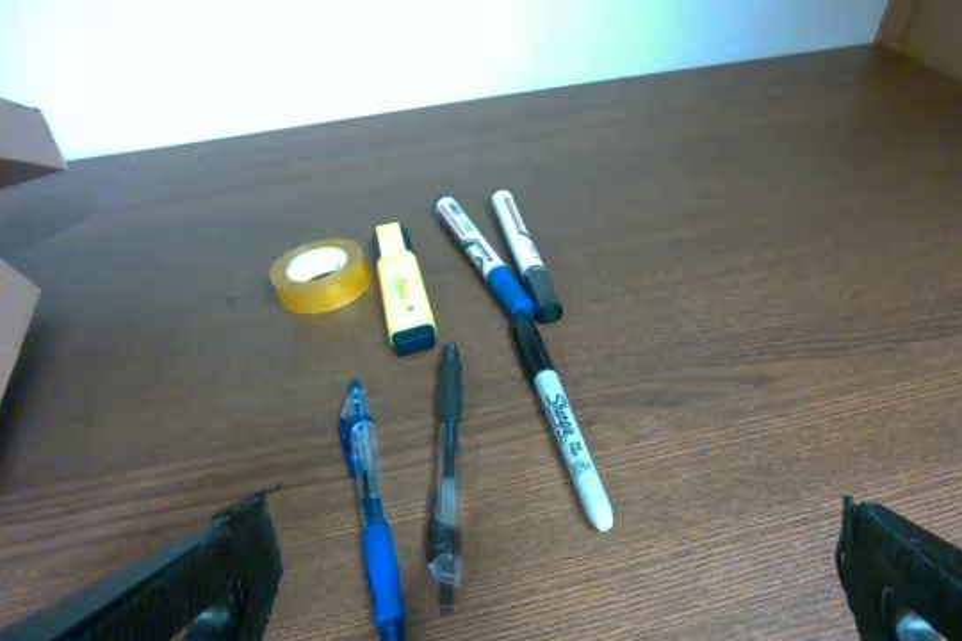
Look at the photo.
By how much should the gripper move forward to bring its tips level with the yellow tape roll?
Answer:
approximately 10.6 inches
Can you see if the yellow highlighter is left of the fingertips? True or false?
Answer:
true
The distance from the gripper fingertips to the blue marker at [503, 283] is what?
Answer:
approximately 10.1 inches
Is the yellow tape roll on the left or right of the gripper as seen in the photo?
Answer:
left
How much approach distance remains between the fingertips and the blue pen at [357, 424]?
Answer:
approximately 6.2 inches
Need depth of the yellow highlighter from the camera.
Answer:
approximately 12.6 inches
Is the blue pen at [357, 424] left or right of the gripper, and by how much?
Answer:
left by 3.9 inches
